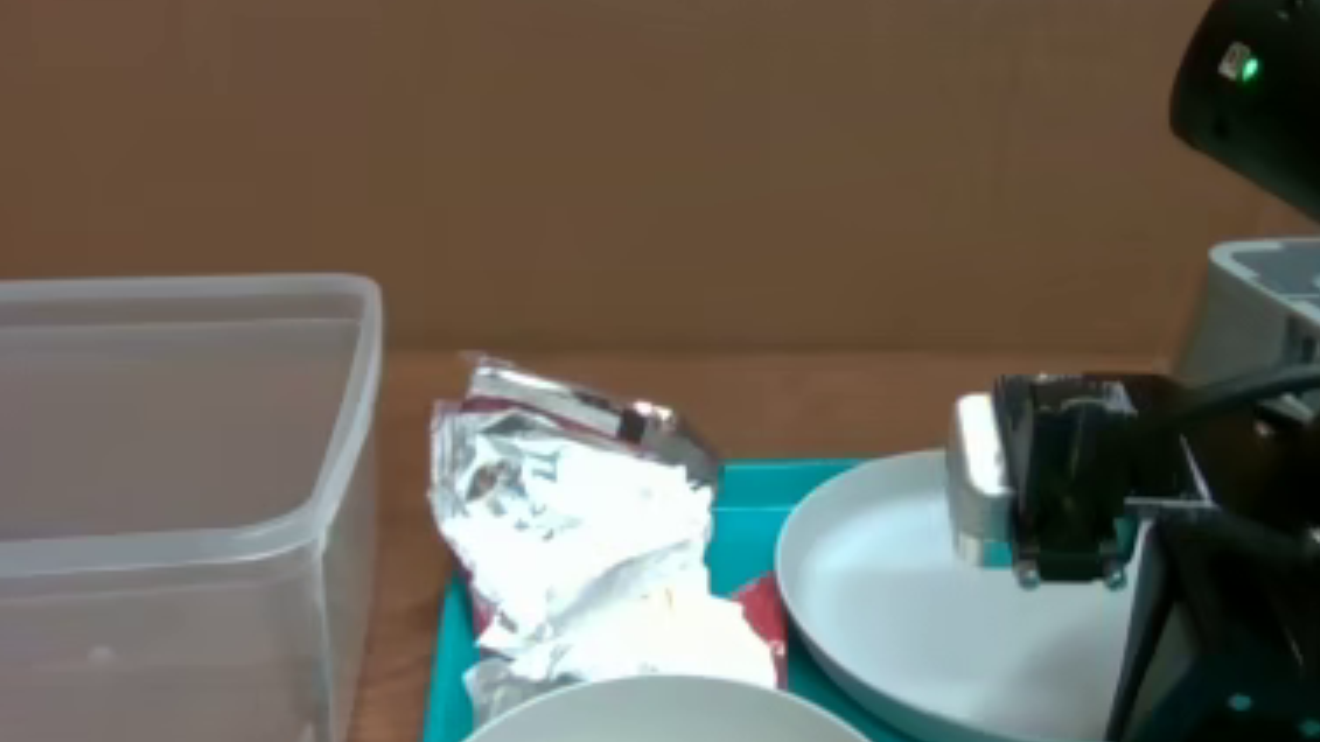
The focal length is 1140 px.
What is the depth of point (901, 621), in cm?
40.3
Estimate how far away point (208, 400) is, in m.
0.417
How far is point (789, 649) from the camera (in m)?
0.386
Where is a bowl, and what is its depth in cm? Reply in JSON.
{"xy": [677, 740], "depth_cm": 30.3}
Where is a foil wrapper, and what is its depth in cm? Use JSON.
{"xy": [575, 477], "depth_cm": 38.8}
